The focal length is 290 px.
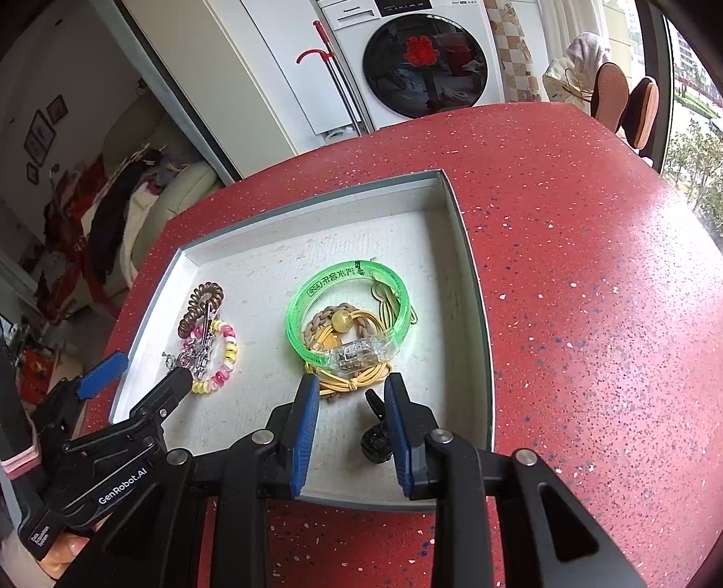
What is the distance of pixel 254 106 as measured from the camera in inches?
30.52

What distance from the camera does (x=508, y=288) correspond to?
16.3 centimetres

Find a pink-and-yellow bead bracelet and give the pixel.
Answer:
(230,350)

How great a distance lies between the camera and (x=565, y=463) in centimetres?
9.5

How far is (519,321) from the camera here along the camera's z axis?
0.149m

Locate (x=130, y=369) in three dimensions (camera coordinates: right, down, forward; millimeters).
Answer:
(-219, 69, 200)

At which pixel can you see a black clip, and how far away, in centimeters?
[376,439], 12.4 centimeters

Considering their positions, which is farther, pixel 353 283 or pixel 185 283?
pixel 185 283

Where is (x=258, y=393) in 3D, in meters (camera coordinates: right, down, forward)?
(-0.068, 0.065, 0.173)

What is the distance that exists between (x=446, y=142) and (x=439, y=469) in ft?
1.062

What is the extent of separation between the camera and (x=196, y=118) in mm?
789

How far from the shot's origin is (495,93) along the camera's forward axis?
89.2 centimetres

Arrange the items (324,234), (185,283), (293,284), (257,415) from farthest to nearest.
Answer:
(185,283)
(324,234)
(293,284)
(257,415)

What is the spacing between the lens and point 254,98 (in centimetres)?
75.0

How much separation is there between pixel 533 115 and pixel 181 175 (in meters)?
1.142

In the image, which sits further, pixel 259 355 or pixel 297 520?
pixel 259 355

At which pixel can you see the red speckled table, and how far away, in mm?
(591, 271), 147 mm

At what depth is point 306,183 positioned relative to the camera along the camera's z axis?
0.327 meters

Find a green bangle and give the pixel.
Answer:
[348,314]

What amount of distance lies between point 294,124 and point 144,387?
3.471 ft

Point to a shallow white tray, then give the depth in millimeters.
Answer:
(310, 211), 238 millimeters

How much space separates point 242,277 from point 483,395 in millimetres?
224
